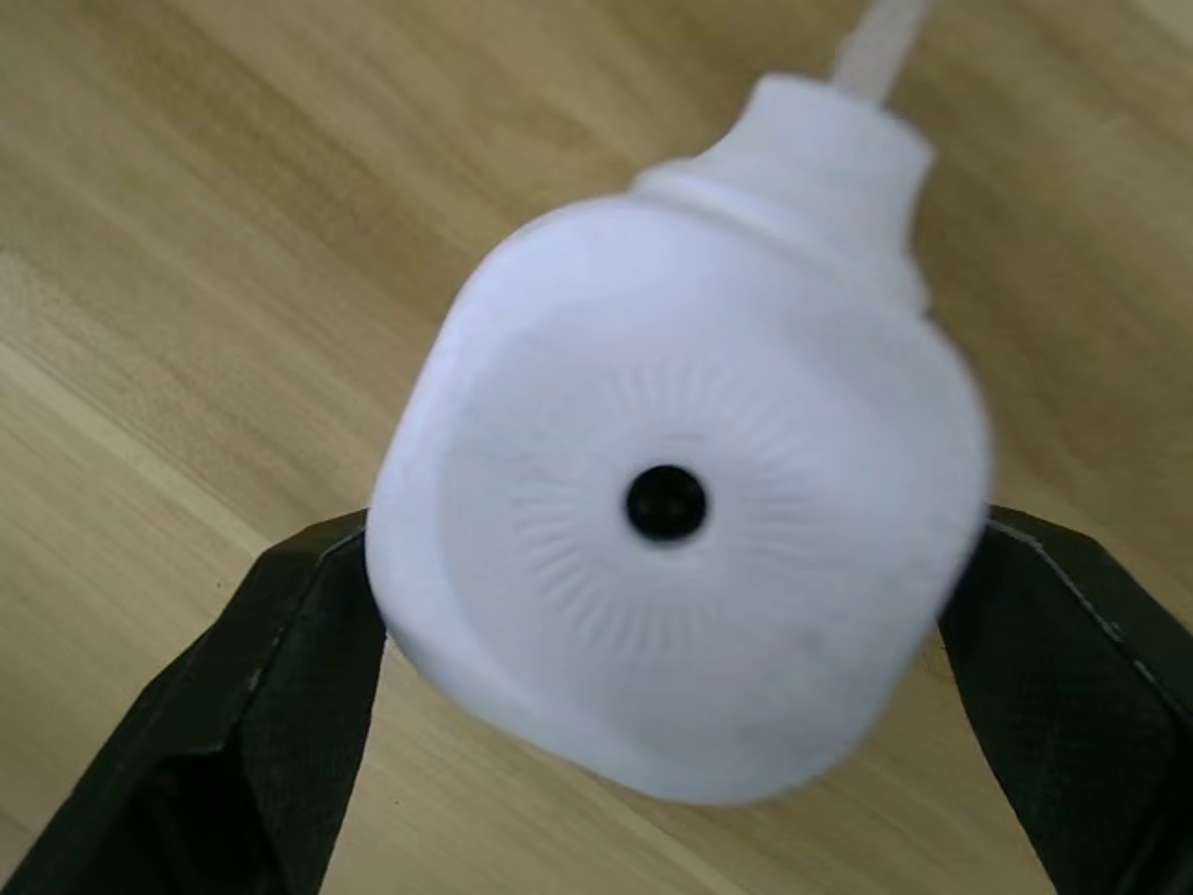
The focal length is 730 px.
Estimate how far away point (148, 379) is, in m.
0.119
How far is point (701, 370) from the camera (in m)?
0.069
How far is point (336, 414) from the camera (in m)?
0.117
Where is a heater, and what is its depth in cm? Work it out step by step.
Location: (681, 504)
Edges: (487, 259), (986, 494)
Span in pixels = √((986 − 487)² + (494 − 259)²) = 552 px
Physical span ≈ 5.7 cm
Depth = focal length × physical span / span in pixels = 730 × 5.7 / 552 = 7.5 cm
